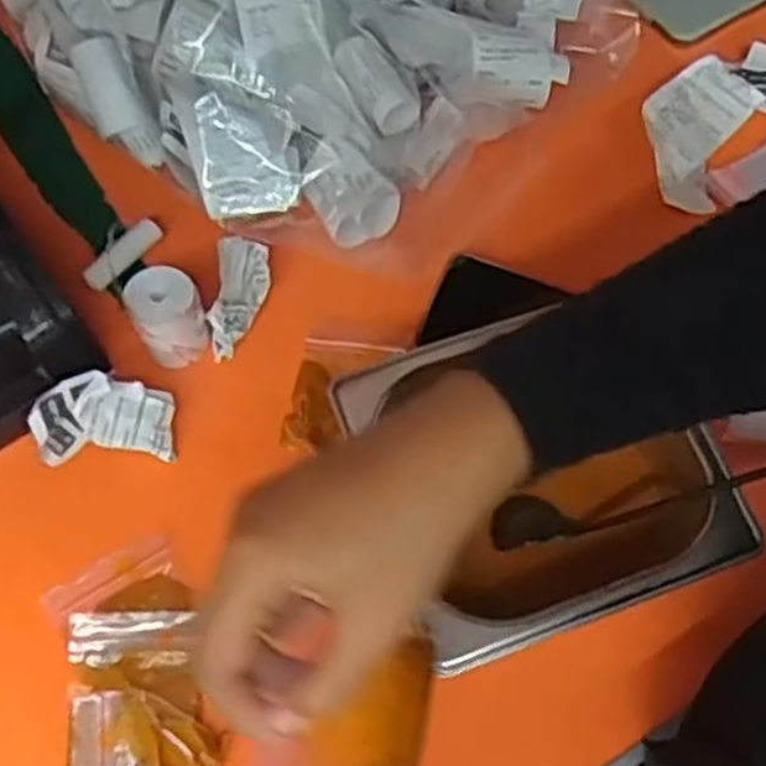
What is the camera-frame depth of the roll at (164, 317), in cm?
57.6
